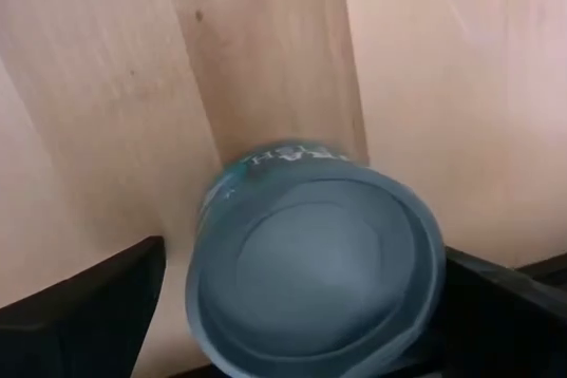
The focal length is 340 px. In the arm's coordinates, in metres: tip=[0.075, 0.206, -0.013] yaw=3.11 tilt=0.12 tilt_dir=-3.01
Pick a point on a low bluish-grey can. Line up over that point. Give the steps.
Low bluish-grey can: pixel (314, 277)
Spot straight below the gripper: (291, 248)
Gap right in the picture ≈ 0.000 m
Gap up in the picture ≈ 0.006 m, after correcting for the viewing angle (in raw pixels, the point is below the landing spot)
Picture right, in the arm's axes = (cos(yaw), sin(yaw)) = (cos(3.11), sin(3.11)) = (-1.000, 0.032)
Picture up, in the arm's axes = (-sin(yaw), cos(yaw)) = (-0.032, -1.000)
Move = gap right × picture right + gap up × picture up = 0.000 × (-1.000, 0.032) + 0.006 × (-0.032, -1.000) = (0.000, -0.006) m
Goal = tip + move = (0.075, 0.206) + (0.000, -0.006) = (0.075, 0.200) m
Distance to move = √(0.000² + (-0.006)²) = 0.006 m
Lined up already (within 0.02 m)? 0.006 < 0.02, so yes
